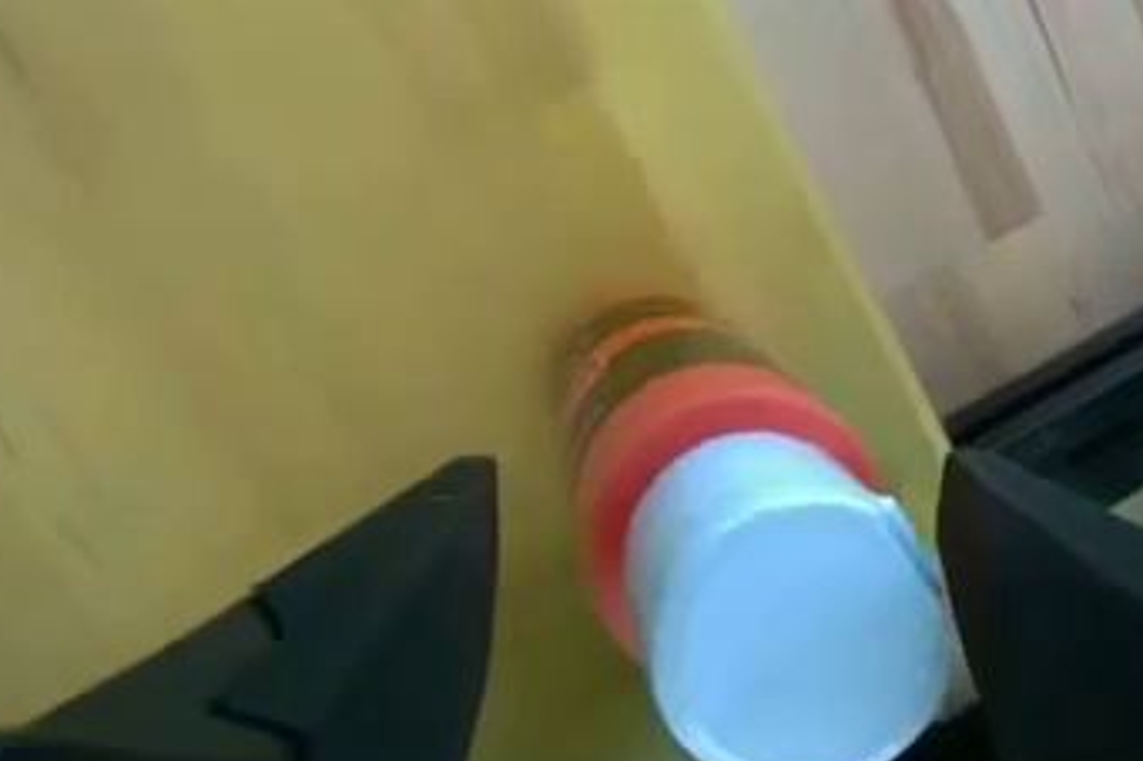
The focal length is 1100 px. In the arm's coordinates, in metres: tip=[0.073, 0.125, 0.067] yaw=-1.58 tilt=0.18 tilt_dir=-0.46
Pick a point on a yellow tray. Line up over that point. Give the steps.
Yellow tray: pixel (165, 85)
Where the gripper would land: (745, 507)
Gap right in the image ≈ -0.079 m
Gap up in the image ≈ 0.042 m
Image right, in the arm's axes = (cos(yaw), sin(yaw)) = (cos(-1.58), sin(-1.58)) = (-0.009, -1.000)
Image up, in the arm's axes = (-sin(yaw), cos(yaw)) = (1.000, -0.009)
Move = gap right * image right + gap up * image up = -0.079 * (-0.009, -1.000) + 0.042 * (1.000, -0.009) = (0.043, 0.079) m
New position = tip + move = (0.073, 0.125) + (0.043, 0.079) = (0.116, 0.204) m
Length of the move = sqrt(0.043^2 + 0.079^2) = 0.090 m
Lined up before moving (within 0.02 m)? 0.090 >= 0.02, so no
